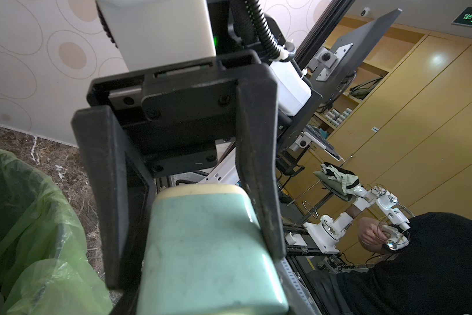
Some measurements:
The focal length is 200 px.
lateral delta fingertips to the green-bagged bin at (10, 241)
Options: 21 centimeters to the right | 21 centimeters to the left
21 centimeters to the left
If the end effector travels 6 centimeters straight along where it's pointed, does it stop short of the green-bagged bin at (10, 241)?
Options: Yes | No
Yes
